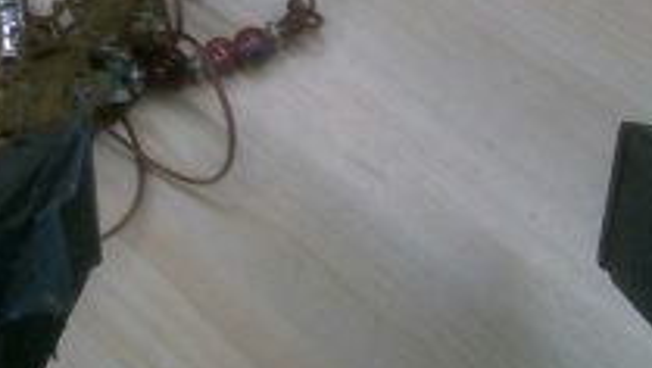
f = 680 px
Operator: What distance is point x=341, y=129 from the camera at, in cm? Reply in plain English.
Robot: Point x=341, y=129 appears at a camera distance of 14.1 centimetres.
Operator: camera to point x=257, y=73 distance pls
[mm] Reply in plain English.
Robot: From the viewpoint of this photo, point x=257, y=73 is 144 millimetres away.
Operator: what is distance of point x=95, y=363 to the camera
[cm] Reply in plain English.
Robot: The z-distance from the camera to point x=95, y=363 is 13.1 centimetres.
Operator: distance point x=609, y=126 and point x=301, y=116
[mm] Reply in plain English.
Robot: The real-world distance between point x=609, y=126 and point x=301, y=116 is approximately 63 millimetres.
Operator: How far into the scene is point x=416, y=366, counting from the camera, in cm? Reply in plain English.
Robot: The depth of point x=416, y=366 is 13.1 centimetres.
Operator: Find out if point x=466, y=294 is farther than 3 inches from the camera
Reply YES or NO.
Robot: YES
